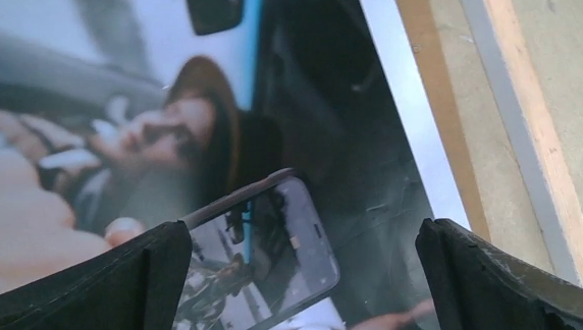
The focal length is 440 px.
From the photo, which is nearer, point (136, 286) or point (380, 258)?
point (136, 286)

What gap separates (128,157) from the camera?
217 millimetres

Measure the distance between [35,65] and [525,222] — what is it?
0.864 ft

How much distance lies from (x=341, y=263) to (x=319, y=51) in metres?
0.110

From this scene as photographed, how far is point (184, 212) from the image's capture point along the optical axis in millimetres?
221

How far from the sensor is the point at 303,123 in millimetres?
221

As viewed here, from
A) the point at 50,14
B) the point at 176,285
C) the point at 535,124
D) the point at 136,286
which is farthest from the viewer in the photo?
the point at 535,124

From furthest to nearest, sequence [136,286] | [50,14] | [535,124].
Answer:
[535,124] → [50,14] → [136,286]

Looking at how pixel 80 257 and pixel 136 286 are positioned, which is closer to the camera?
pixel 136 286

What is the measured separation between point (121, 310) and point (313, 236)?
0.433ft

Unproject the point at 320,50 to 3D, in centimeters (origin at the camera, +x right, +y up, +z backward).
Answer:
(1.5, 5.8, -21.8)

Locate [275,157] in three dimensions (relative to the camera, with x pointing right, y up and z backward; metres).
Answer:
(-0.008, 0.004, -0.222)

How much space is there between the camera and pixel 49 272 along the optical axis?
0.219m

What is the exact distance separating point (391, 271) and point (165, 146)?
0.132m

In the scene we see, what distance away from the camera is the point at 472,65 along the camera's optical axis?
0.229m

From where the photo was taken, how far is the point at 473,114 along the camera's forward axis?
0.756 feet

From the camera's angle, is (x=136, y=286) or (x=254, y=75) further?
(x=254, y=75)

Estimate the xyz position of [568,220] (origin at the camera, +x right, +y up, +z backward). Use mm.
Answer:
(159, -32, -239)

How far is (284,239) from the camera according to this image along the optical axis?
226 millimetres

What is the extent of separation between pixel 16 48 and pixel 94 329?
168 mm

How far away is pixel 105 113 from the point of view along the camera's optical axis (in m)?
0.214

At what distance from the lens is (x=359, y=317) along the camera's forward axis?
23.2 cm

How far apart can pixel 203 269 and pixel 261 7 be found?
0.133 m
